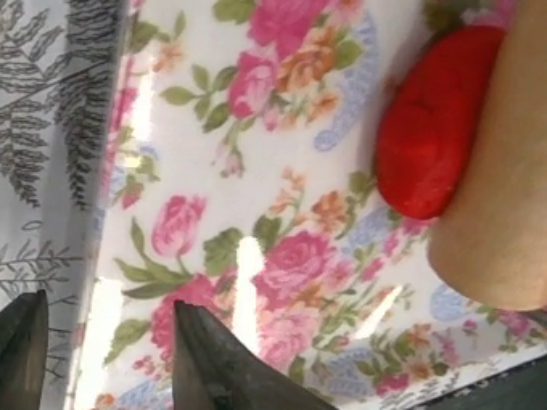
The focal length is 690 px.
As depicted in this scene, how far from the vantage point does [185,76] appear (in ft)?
0.538

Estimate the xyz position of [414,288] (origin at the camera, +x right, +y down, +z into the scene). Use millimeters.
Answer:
(52, 32, 281)

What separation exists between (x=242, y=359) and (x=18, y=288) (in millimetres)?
83

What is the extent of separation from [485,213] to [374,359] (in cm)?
9.8

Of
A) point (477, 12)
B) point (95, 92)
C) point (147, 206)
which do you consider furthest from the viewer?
point (477, 12)

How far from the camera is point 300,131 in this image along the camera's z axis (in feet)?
0.649

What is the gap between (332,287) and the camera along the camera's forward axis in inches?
9.70

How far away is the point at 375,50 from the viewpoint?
0.202 meters

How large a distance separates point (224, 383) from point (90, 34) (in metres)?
0.086

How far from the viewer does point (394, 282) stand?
27.0cm

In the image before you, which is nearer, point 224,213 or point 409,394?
point 224,213

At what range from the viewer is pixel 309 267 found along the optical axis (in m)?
0.233

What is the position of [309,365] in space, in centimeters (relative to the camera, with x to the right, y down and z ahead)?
(1.2, 6.0, 26.4)

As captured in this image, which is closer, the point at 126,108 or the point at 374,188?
the point at 126,108

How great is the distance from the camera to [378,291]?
26.6cm

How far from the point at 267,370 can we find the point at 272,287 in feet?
0.401

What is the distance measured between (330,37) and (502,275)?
8.4 centimetres

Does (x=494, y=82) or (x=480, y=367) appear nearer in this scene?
(x=494, y=82)

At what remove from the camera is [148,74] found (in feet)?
0.517

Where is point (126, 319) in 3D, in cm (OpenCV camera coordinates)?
(-4.2, 3.2, 19.2)

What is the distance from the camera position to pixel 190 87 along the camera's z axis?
16.7 centimetres

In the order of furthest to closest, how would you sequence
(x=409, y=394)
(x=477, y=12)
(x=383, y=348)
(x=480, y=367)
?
1. (x=480, y=367)
2. (x=409, y=394)
3. (x=383, y=348)
4. (x=477, y=12)

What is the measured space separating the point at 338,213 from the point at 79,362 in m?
0.094
